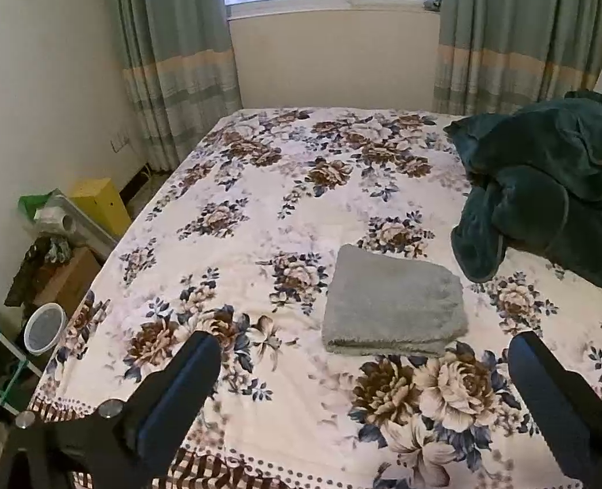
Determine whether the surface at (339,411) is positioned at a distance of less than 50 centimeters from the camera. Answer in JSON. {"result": false}
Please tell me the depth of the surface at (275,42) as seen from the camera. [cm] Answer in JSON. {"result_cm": 163.9}
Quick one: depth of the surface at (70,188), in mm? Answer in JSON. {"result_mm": 1675}
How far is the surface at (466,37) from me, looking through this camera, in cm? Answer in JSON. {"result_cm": 130.9}
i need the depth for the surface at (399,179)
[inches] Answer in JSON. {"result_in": 44.5}
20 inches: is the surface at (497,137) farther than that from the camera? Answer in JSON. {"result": true}
